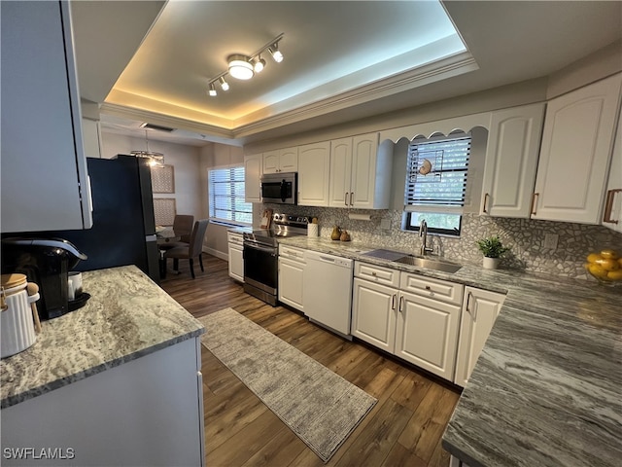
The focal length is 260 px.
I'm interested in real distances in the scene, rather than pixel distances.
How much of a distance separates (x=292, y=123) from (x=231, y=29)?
1255 millimetres

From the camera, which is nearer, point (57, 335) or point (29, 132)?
point (29, 132)

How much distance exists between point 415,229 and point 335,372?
65.6 inches

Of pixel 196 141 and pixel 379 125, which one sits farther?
pixel 196 141

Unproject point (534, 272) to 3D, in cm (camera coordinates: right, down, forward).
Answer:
(180, 32, 206)

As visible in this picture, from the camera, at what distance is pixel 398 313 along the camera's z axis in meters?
2.26

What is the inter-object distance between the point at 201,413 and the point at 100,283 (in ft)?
3.46

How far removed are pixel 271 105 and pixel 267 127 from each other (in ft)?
0.96

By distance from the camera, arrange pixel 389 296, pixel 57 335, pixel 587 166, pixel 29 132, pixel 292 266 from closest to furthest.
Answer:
1. pixel 29 132
2. pixel 57 335
3. pixel 587 166
4. pixel 389 296
5. pixel 292 266

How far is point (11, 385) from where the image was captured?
29.3 inches

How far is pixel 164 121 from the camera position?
10.6ft

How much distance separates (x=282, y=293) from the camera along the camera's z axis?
339cm

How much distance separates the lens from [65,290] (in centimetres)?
117

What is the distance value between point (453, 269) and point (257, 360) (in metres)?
1.96

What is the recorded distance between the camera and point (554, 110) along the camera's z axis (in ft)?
5.58

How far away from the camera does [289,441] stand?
5.24 feet

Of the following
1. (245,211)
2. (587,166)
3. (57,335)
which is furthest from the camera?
(245,211)

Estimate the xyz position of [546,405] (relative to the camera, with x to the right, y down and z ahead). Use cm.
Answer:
(70, 51, 76)

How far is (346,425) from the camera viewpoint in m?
1.71

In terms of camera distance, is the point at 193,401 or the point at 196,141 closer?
the point at 193,401

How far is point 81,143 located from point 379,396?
2.30 metres

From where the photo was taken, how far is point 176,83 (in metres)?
2.74

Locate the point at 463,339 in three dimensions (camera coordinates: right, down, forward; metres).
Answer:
(1.15, 0.79, 1.92)
